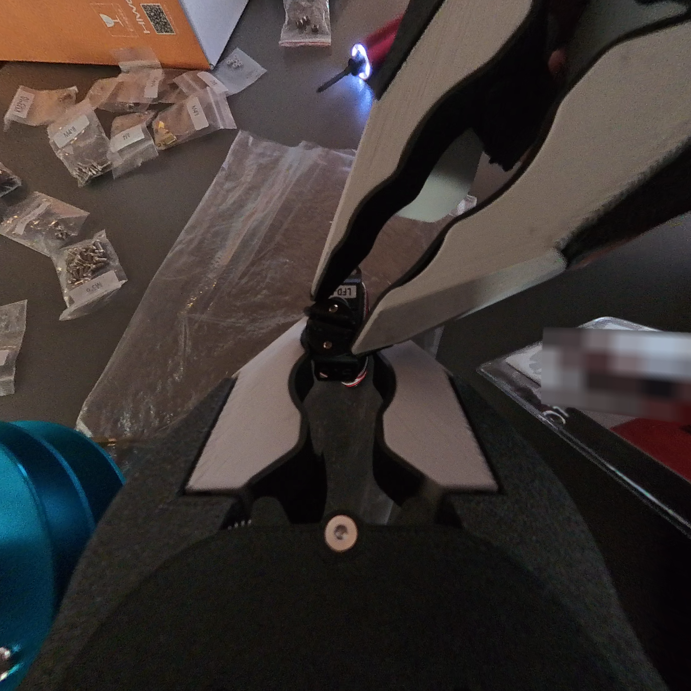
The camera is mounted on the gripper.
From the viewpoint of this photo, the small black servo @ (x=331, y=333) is 4.2 inches away.
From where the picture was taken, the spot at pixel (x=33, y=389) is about 6.7 inches away.
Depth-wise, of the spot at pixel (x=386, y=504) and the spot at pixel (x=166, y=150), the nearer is the spot at pixel (x=386, y=504).
